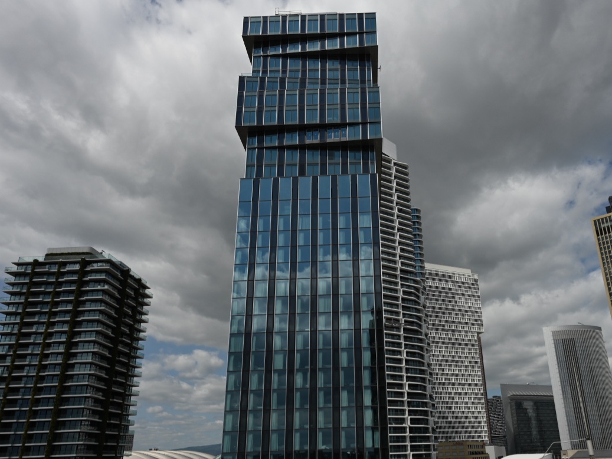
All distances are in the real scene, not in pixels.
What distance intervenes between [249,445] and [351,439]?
51.0 feet

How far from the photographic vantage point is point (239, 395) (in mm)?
80132

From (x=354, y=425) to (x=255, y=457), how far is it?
15.7m

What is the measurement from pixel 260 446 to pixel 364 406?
17.0m

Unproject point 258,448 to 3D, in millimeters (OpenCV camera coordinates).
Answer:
(-7212, 33506, 77112)

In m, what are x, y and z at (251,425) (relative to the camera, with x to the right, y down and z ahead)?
(-8.40, 30.37, 78.27)

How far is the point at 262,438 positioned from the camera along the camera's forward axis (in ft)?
255

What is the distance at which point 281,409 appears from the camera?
260ft

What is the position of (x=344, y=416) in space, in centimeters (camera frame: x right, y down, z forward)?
(598, 2934, 7876)

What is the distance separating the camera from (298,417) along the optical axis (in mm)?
78698

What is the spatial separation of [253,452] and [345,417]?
48.8 feet

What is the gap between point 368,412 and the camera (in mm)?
78786

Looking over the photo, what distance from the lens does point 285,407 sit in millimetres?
79253

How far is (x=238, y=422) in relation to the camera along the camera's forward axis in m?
78.5

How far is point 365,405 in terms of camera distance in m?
79.2

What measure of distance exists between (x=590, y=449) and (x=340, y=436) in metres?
44.6

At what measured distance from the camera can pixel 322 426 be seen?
7823 cm

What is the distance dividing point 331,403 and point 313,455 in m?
7.98
